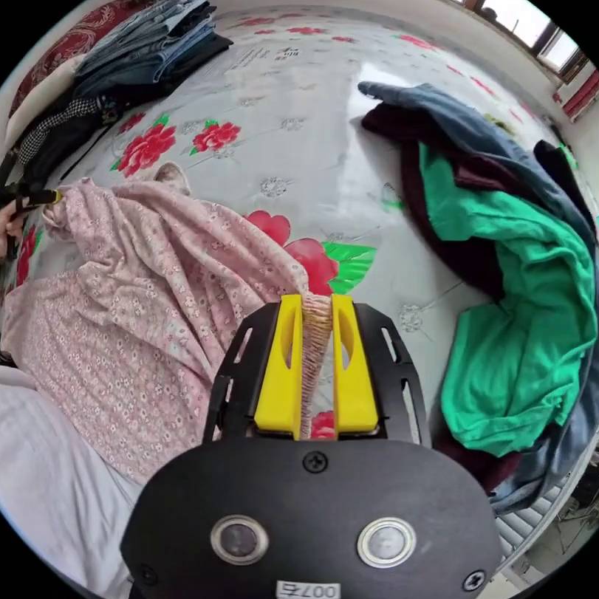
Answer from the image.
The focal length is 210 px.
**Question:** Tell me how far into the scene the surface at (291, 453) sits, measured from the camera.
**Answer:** About 4.6 centimetres.

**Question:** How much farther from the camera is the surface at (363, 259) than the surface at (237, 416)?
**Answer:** About 19.1 centimetres.

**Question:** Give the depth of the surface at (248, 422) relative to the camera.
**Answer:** About 5.9 centimetres.

